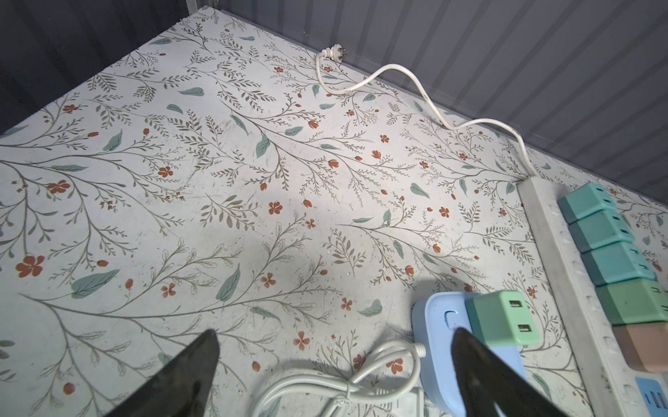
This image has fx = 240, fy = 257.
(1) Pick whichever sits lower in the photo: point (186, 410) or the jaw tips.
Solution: point (186, 410)
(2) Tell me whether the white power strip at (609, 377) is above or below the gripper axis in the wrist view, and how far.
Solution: down: 6.5 in
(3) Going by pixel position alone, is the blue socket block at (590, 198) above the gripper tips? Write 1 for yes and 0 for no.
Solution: 1
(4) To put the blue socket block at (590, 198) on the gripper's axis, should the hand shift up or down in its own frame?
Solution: down
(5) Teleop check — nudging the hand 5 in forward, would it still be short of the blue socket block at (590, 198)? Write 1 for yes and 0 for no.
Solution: 1
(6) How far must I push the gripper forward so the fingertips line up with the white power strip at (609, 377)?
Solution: 3.1 in
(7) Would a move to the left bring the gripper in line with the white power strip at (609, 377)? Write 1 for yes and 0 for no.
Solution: 0
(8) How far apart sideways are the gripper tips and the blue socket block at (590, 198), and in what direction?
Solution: right: 13.9 in
